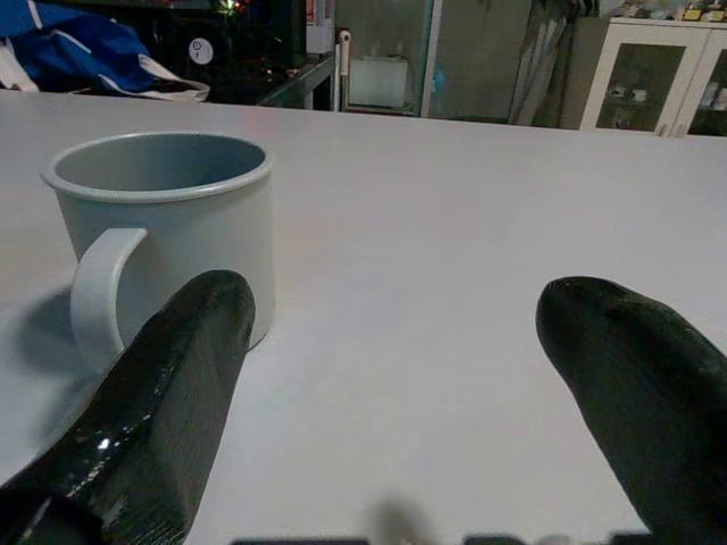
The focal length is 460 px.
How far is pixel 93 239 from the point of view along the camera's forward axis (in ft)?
0.508

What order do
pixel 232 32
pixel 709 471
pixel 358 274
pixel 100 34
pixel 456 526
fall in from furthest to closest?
pixel 232 32, pixel 100 34, pixel 358 274, pixel 456 526, pixel 709 471

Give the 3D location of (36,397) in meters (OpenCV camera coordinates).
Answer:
(-0.124, 0.049, 0.171)

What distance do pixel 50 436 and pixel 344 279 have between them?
15.0 centimetres

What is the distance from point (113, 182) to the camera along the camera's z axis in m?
0.200

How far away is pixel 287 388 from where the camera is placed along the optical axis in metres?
0.184

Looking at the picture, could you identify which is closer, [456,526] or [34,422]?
[456,526]

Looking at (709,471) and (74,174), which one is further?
(74,174)

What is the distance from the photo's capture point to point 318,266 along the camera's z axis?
27.3 centimetres

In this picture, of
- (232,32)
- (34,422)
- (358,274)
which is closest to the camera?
(34,422)

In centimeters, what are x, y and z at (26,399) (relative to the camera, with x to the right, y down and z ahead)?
(-12.7, 4.9, 17.1)

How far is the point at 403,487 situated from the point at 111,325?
10.4 cm

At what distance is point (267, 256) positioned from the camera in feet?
0.651

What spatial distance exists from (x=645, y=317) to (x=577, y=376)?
0.071ft

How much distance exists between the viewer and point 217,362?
0.080m

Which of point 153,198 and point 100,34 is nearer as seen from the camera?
point 153,198

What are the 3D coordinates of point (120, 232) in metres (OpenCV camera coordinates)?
(-0.079, -0.012, 0.148)

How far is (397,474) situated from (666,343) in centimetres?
10.7

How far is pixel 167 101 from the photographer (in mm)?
697

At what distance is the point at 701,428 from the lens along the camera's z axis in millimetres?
61

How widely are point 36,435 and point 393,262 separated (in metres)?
0.189

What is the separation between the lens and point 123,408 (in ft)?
0.189
